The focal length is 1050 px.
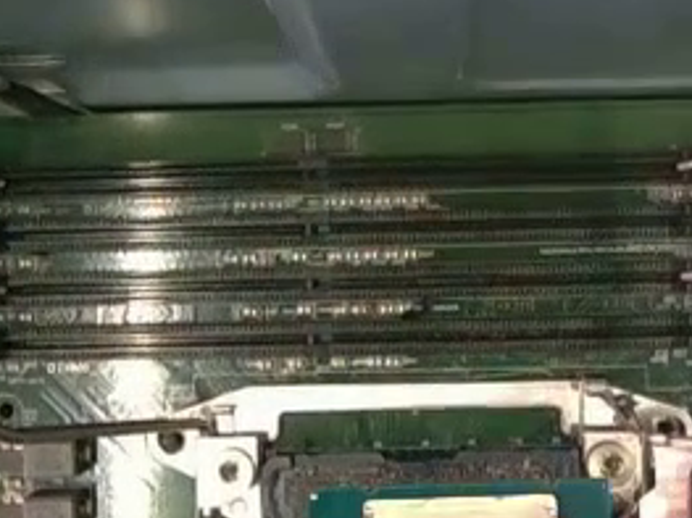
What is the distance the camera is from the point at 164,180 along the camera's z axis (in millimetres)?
202

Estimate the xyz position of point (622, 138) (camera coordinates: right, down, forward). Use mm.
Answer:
(52, -23, 195)

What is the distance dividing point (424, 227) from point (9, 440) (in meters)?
0.089

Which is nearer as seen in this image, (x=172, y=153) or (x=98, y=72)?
(x=98, y=72)

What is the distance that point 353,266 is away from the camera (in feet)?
0.653

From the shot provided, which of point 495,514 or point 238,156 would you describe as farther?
point 238,156

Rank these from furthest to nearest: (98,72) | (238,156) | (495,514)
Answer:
(238,156) → (98,72) → (495,514)

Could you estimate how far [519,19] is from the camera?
142 mm

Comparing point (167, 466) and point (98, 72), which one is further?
point (167, 466)

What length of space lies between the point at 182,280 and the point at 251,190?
21 millimetres

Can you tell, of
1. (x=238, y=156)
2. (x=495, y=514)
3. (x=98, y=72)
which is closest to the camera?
(x=495, y=514)

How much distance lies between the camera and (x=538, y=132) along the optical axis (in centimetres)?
19.7

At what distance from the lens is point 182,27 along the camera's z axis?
0.484 feet

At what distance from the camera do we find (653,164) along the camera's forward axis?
194 mm

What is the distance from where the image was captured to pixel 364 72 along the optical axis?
177mm

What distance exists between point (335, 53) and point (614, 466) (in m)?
0.091

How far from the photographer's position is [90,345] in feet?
0.666

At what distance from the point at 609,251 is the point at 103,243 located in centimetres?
9.6

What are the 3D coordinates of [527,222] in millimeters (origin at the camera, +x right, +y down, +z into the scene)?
(34, -7, 197)

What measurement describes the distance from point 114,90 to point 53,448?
68mm

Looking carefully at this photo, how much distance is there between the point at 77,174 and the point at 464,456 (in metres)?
0.091

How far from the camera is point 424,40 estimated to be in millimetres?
153

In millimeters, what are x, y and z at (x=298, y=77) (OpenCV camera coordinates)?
(-8, -31, 180)
